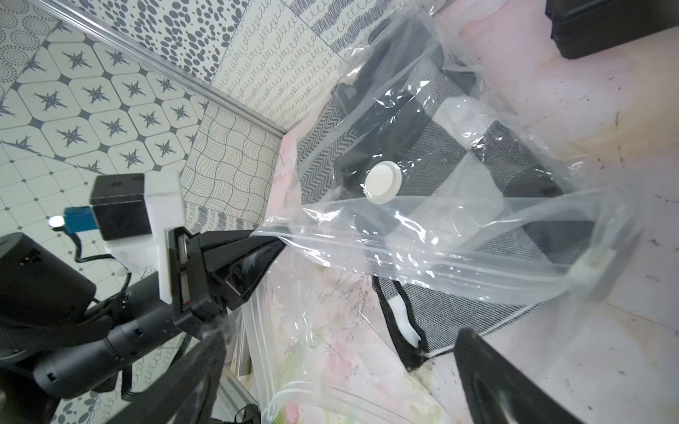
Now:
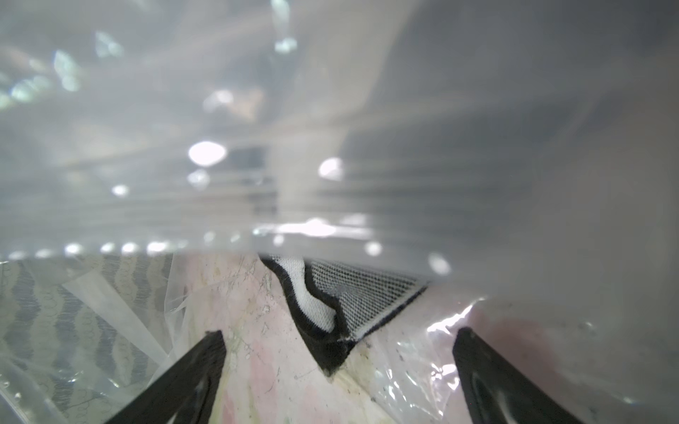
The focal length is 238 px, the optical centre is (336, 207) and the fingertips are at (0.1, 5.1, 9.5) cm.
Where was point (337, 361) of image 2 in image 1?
[417, 365]
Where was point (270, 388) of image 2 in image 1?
[345, 377]
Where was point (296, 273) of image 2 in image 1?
[400, 311]
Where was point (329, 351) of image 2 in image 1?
[414, 358]
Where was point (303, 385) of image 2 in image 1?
[377, 379]
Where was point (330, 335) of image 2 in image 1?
[416, 350]
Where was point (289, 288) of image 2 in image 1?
[392, 318]
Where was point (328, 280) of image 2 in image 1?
[423, 320]
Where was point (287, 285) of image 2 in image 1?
[390, 315]
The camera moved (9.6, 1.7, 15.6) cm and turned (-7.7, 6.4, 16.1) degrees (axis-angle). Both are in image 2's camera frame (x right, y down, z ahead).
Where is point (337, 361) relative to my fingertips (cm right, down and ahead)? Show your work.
Match in image 1: (417, 365)
Lens distortion: small
Without the rotation = (417, 365) rotated by (7.7, -6.4, -16.1) degrees = (416, 297)
Shift in x = 416 - 337 = 79 px
Pixels from centre = 416 - 336 = 80 px
Depth = (focal length * move right - pixels from centre * move ahead) / shift = (238 * 9.6 - 80 * 15.6) / 79 = (2284.8 - 1248) / 79 = 1036.8 / 79 = 13.1 cm
Right of the camera ≈ 0.1 cm
Down from the camera ≈ 8.0 cm
From the fingertips = (right, down, depth) - fingertips = (0.1, 8.0, 13.1) - (0.1, 5.1, 9.5) = (0.0, 2.9, 3.6) cm
Between the fingers? no
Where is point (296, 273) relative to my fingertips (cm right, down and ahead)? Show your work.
Match in image 1: (400, 311)
Lens distortion: small
Without the rotation = (400, 311) rotated by (7.7, -6.4, -16.1) degrees = (390, 257)
Shift in x = 390 - 296 = 94 px
Pixels from centre = 390 - 336 = 54 px
Depth = (focal length * move right - pixels from centre * move ahead) / shift = (238 * 9.6 - 54 * 15.6) / 94 = (2284.8 - 842.4) / 94 = 1442.4 / 94 = 15.3 cm
Right of the camera ≈ -2.6 cm
Down from the camera ≈ 3.9 cm
From the fingertips = (right, down, depth) - fingertips = (-2.6, 3.9, 15.3) - (0.1, 5.1, 9.5) = (-2.7, -1.2, 5.8) cm
Between the fingers? no
